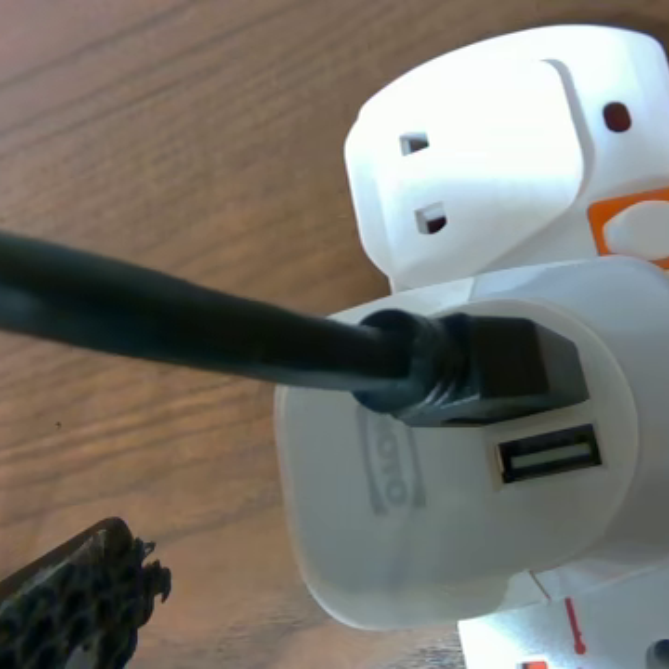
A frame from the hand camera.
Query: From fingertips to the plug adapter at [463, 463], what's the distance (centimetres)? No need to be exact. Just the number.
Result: 2
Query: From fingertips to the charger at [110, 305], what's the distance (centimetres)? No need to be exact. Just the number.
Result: 7
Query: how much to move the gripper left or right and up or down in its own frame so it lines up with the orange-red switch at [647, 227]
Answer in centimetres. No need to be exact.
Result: 4 to the right, 4 up
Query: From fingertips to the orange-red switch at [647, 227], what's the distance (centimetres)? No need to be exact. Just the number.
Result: 7
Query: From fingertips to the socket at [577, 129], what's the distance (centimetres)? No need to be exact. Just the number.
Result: 8
